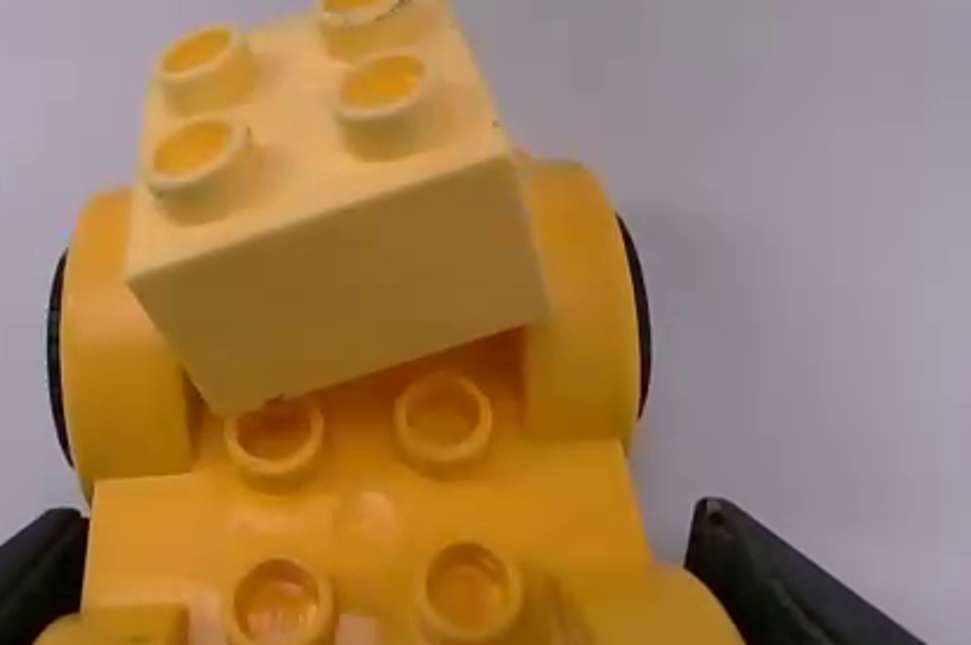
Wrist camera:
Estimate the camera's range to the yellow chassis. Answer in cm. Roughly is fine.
8 cm
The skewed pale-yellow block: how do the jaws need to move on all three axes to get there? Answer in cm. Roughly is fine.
left: 0 cm; up: 4 cm; back: 0 cm
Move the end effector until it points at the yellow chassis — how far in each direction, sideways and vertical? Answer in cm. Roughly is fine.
left: 0 cm; up: 1 cm
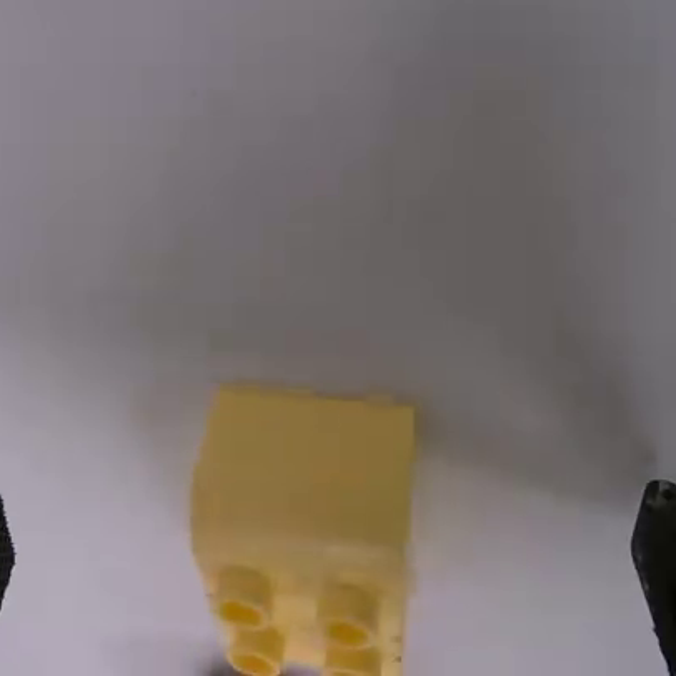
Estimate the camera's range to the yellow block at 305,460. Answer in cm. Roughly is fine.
9 cm
